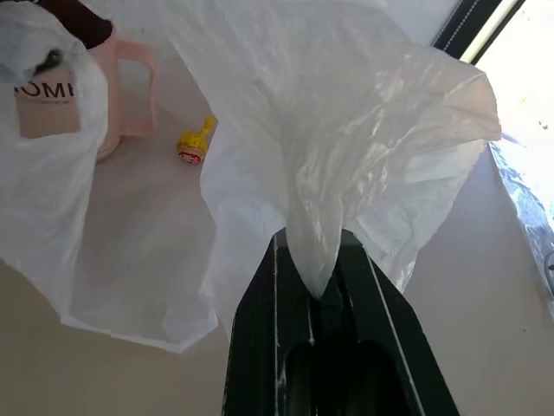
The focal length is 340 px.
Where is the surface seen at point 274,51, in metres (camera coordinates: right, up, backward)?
(0.001, 0.048, -0.106)

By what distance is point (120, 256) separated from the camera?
229 mm

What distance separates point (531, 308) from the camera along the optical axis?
308mm

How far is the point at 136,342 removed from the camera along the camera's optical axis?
0.653 ft

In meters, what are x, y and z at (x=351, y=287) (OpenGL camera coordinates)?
(0.015, -0.015, -0.062)

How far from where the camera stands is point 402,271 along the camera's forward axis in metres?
0.141

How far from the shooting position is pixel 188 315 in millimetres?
218

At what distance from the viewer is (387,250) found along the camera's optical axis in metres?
0.133

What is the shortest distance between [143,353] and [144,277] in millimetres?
48

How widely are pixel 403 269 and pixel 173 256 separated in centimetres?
15.9

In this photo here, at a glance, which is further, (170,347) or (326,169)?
(170,347)

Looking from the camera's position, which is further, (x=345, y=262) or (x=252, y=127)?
(x=252, y=127)

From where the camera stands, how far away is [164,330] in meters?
0.208

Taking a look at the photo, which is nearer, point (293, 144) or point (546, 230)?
point (293, 144)

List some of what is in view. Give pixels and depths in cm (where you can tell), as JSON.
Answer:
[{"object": "small yellow toy", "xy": [191, 142], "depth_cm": 27.3}, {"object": "pink mug", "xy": [120, 86]}]

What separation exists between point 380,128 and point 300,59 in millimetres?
35

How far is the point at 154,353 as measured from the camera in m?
0.199
